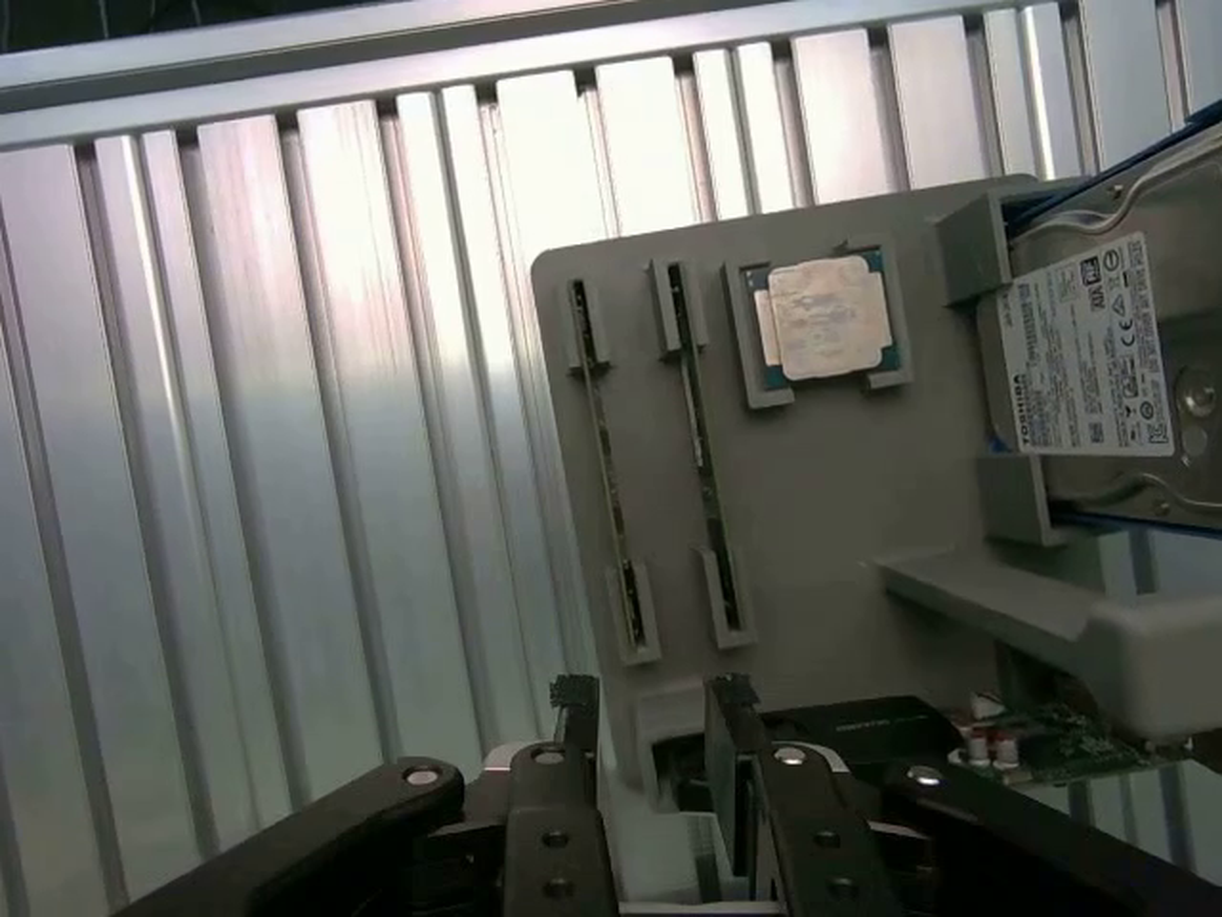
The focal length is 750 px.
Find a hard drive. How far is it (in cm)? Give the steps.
Location: (1108, 354)
Edges: (1099, 178), (1099, 514)
Span in the image = 514 - 178 = 336 px
Physical span ≈ 10.4 cm
Depth = focal length * physical span / span in the image = 750 * 10.4 / 336 = 23.2 cm
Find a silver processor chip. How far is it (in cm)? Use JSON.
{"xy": [825, 316], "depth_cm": 28.1}
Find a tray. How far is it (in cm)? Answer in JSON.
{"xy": [821, 516], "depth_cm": 29.5}
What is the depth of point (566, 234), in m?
0.298
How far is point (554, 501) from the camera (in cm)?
30.0
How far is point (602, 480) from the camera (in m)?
0.290
